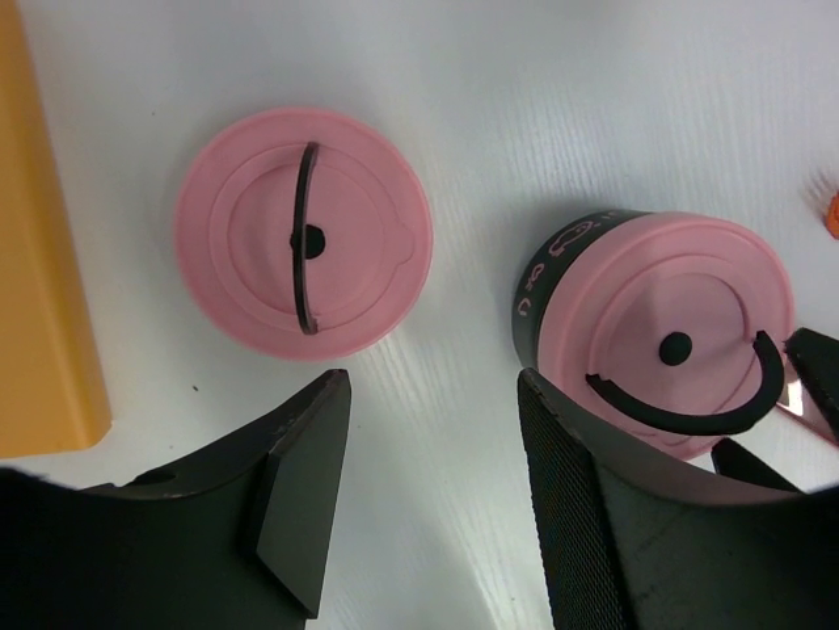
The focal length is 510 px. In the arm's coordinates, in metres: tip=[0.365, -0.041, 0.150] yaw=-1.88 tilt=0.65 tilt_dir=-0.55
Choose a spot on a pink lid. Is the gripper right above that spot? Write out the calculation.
Pink lid: pixel (369, 222)
Going straight down, the gripper lands at: (389, 299)
Gap right in the image ≈ -0.009 m
Gap up in the image ≈ 0.039 m
Image right, in the arm's axes = (cos(yaw), sin(yaw)) = (cos(-1.88), sin(-1.88)) = (-0.304, -0.953)
Image up, in the arm's axes = (-sin(yaw), cos(yaw)) = (0.953, -0.304)
Move = gap right · image right + gap up · image up = -0.009 · (-0.304, -0.953) + 0.039 · (0.953, -0.304) = (0.040, -0.003) m
Goal = tip + move = (0.365, -0.041) + (0.040, -0.003) = (0.405, -0.044) m
Distance to move = √(0.040² + (-0.003)²) = 0.040 m
Lined up (within 0.02 m)? 0.040 ≥ 0.02, so no
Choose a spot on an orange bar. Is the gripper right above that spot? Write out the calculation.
Orange bar: pixel (54, 399)
Going straight down, the gripper lands at: (389, 299)
Gap right in the image ≈ -0.159 m
Gap up in the image ≈ -0.038 m
Image right, in the arm's axes = (cos(yaw), sin(yaw)) = (cos(-1.88), sin(-1.88)) = (-0.304, -0.953)
Image up, in the arm's axes = (-sin(yaw), cos(yaw)) = (0.953, -0.304)
Move = gap right · image right + gap up · image up = -0.159 · (-0.304, -0.953) + (-0.038) · (0.953, -0.304) = (0.012, 0.163) m
Goal = tip + move = (0.365, -0.041) + (0.012, 0.163) = (0.377, 0.122) m
Distance to move = √(0.012² + 0.163²) = 0.163 m
Lined up (within 0.02 m)? 0.163 ≥ 0.02, so no
